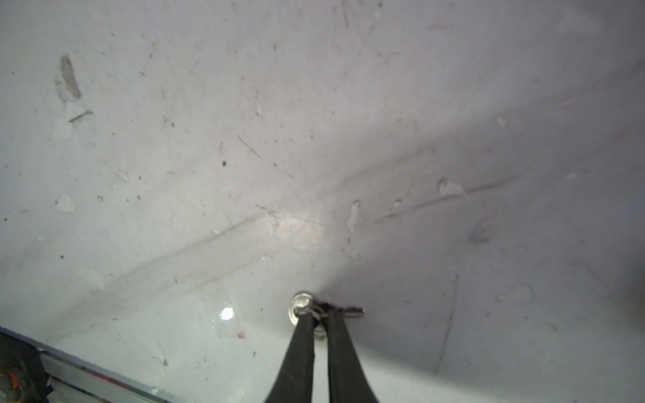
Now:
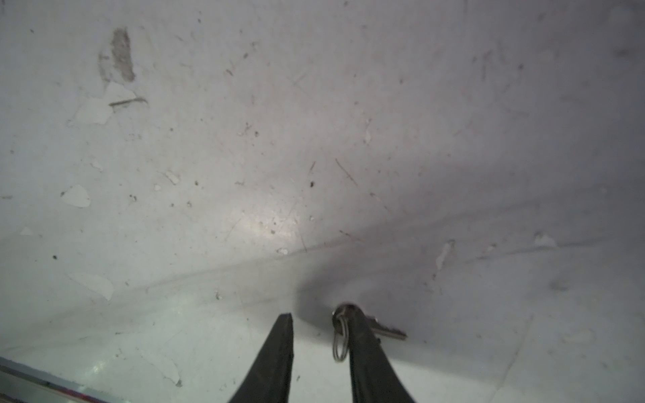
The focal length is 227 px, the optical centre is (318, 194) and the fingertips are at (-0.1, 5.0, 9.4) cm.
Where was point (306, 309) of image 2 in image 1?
[246, 286]
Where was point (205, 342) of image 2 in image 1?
[176, 323]
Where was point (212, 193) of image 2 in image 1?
[152, 185]
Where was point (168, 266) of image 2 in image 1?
[136, 256]
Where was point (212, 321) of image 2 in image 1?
[177, 303]
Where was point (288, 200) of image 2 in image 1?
[209, 182]
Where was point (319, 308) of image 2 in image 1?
[256, 283]
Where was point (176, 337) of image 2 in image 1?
[154, 319]
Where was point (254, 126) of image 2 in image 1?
[169, 118]
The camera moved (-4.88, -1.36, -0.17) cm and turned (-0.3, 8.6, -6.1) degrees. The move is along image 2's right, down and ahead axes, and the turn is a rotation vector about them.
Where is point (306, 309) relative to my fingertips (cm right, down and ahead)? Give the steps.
Match in image 1: (246, 286)
Lens distortion: small
Without the rotation = (246, 286) rotated by (0.3, -8.6, 6.1) degrees = (196, 280)
Parallax in x = 196 - 306 = -110 px
Pixels from centre = 196 - 318 = -122 px
Depth = (focal length * move right - pixels from centre * move ahead) / parallax = (227 * (-4.88) - (-122) * (-0.17)) / (-110) = (-1107.76 - 20.74) / (-110) = -1128.5 / (-110) = 10.3 cm
Right of the camera ≈ -0.6 cm
Down from the camera ≈ 4.9 cm
From the fingertips = (right, down, depth) - fingertips = (-0.6, 4.9, 10.3) - (-0.1, 5.0, 9.4) = (-0.5, -0.1, 0.9) cm
Between the fingers? maybe
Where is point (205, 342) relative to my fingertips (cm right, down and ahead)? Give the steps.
Match in image 1: (176, 323)
Lens distortion: small
Without the rotation = (176, 323) rotated by (0.3, -8.6, 6.1) degrees = (109, 317)
Parallax in x = 109 - 205 = -96 px
Pixels from centre = 109 - 318 = -209 px
Depth = (focal length * move right - pixels from centre * move ahead) / parallax = (227 * (-4.88) - (-209) * (-0.17)) / (-96) = (-1107.76 - 35.53) / (-96) = -1143.29 / (-96) = 11.9 cm
Right of the camera ≈ -6.0 cm
Down from the camera ≈ 7.2 cm
From the fingertips = (right, down, depth) - fingertips = (-6.0, 7.2, 11.9) - (-0.1, 5.0, 9.4) = (-5.9, 2.2, 2.5) cm
Between the fingers? no
